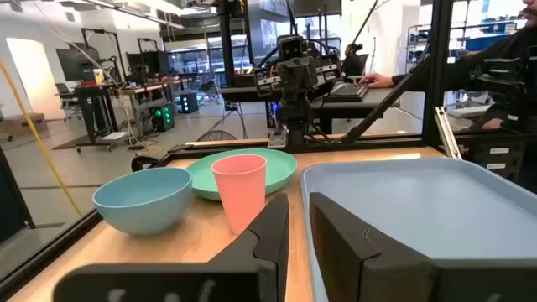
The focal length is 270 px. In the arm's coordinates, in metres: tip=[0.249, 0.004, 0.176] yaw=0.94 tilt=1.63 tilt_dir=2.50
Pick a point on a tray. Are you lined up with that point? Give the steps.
Tray: at (454, 210)
Going straight down, the gripper lands: below the picture
Error right in the picture ≈ 0.271 m
Error up in the picture ≈ 0.286 m
Picture right, in the arm's axes = (cos(yaw), sin(yaw)) = (cos(0.94), sin(0.94)) = (0.590, 0.808)
Picture up, in the arm's axes = (-sin(yaw), cos(yaw)) = (-0.808, 0.590)
Move = error right × picture right + error up × picture up = 0.271 × (0.590, 0.808) + 0.286 × (-0.808, 0.590) = (-0.071, 0.388) m
Goal = tip + move = (0.249, 0.004) + (-0.071, 0.388) = (0.178, 0.392) m
Length of the move = √((-0.071)² + 0.388²) = 0.394 m
Lined up (within 0.02 m)? 0.394 ≥ 0.02, so no
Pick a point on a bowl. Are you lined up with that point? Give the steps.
Bowl: at (148, 210)
Going straight down, the gripper lands: below the picture
Error right in the picture ≈ -0.195 m
Error up in the picture ≈ 0.249 m
Picture right, in the arm's axes = (cos(yaw), sin(yaw)) = (cos(0.94), sin(0.94)) = (0.590, 0.808)
Picture up, in the arm's axes = (-sin(yaw), cos(yaw)) = (-0.808, 0.590)
Move = error right × picture right + error up × picture up = -0.195 × (0.590, 0.808) + 0.249 × (-0.808, 0.590) = (-0.316, -0.011) m
Goal = tip + move = (0.249, 0.004) + (-0.316, -0.011) = (-0.067, -0.007) m
Length of the move = √((-0.316)² + (-0.011)²) = 0.316 m
Lined up (within 0.02 m)? 0.316 ≥ 0.02, so no
